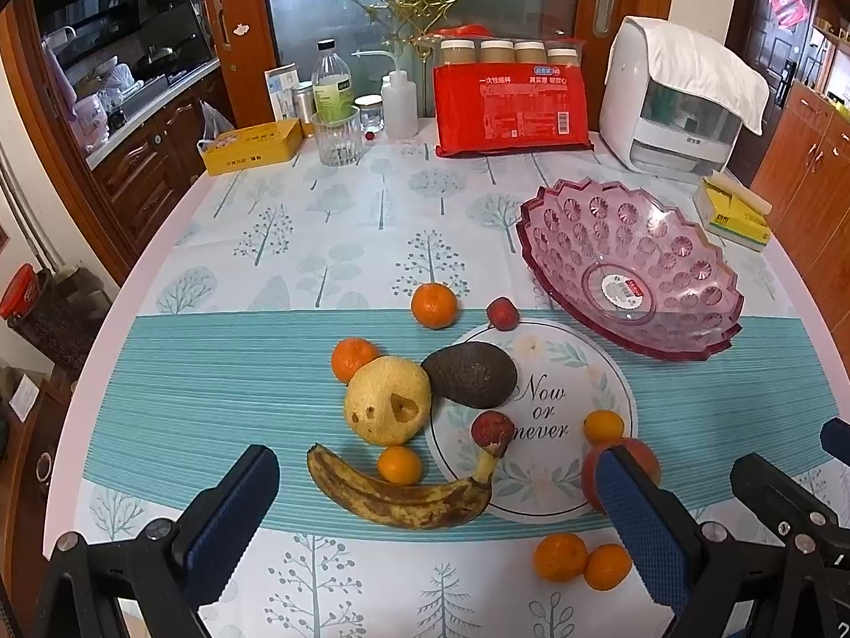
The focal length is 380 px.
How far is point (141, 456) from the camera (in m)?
0.295
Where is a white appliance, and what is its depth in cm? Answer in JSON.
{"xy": [680, 97], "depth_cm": 43.3}
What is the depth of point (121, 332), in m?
0.385
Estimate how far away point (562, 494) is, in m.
0.286
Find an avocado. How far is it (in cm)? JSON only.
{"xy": [471, 372], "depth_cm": 30.2}
